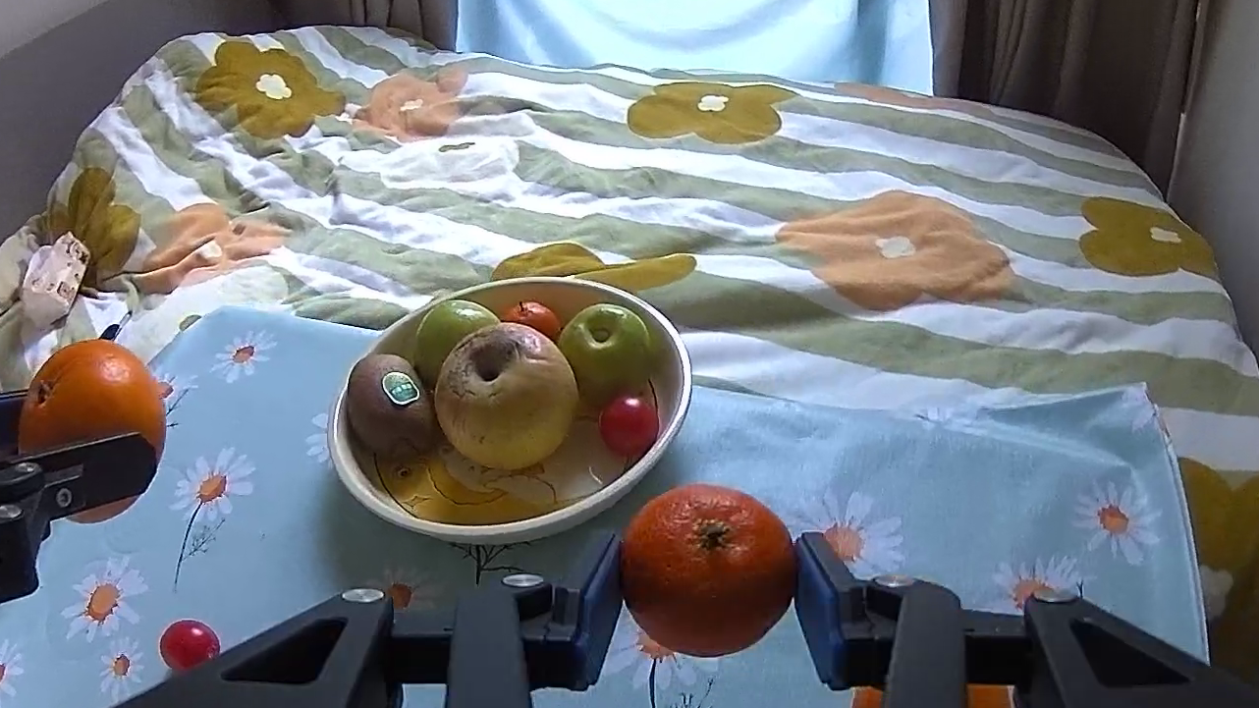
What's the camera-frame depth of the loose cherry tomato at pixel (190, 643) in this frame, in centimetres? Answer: 26.3
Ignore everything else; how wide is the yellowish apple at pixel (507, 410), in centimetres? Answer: 6.9
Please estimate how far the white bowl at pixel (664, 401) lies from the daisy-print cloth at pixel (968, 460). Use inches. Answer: 6.6
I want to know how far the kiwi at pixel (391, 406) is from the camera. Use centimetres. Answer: 35.4
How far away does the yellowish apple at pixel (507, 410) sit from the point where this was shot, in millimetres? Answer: 327
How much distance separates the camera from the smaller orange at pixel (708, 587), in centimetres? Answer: 12.4
